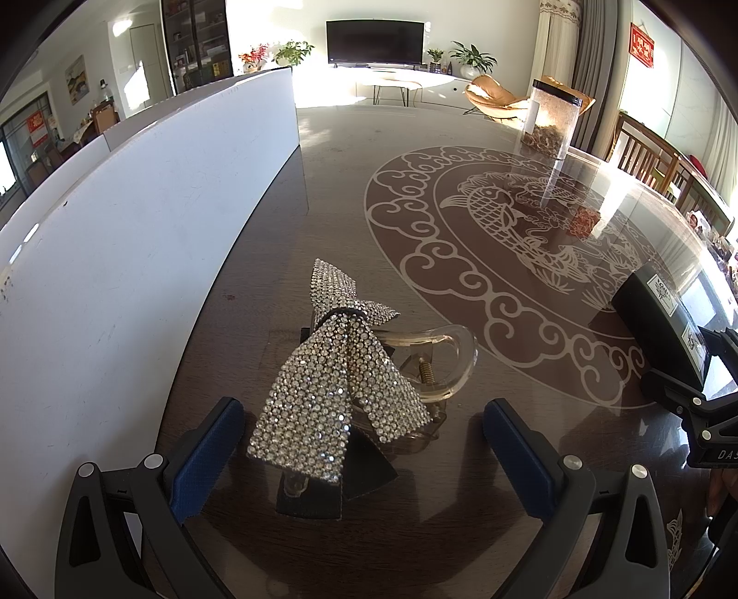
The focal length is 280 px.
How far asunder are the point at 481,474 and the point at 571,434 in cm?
5.5

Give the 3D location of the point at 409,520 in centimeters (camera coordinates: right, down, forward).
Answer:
(1.9, 8.0, 9.2)

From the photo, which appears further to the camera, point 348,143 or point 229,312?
point 348,143

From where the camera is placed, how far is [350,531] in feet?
0.293

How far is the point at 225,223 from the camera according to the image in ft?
0.541

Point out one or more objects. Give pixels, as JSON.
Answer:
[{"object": "glass-topped table", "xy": [351, 183]}]

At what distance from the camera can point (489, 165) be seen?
0.873ft

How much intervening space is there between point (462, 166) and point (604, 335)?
218mm

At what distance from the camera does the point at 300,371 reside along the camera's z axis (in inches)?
2.70

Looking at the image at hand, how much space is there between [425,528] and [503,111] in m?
1.998

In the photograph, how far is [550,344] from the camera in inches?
5.34

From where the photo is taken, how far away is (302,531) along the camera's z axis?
8.9 centimetres

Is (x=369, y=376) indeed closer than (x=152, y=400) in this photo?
Yes

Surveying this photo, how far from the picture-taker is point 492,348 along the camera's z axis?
0.136 metres

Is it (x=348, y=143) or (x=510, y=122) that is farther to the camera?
(x=510, y=122)

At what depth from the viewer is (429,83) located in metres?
1.844

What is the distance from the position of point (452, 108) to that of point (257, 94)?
2.696 meters

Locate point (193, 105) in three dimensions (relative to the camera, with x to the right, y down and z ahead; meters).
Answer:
(-0.089, -0.113, 0.098)
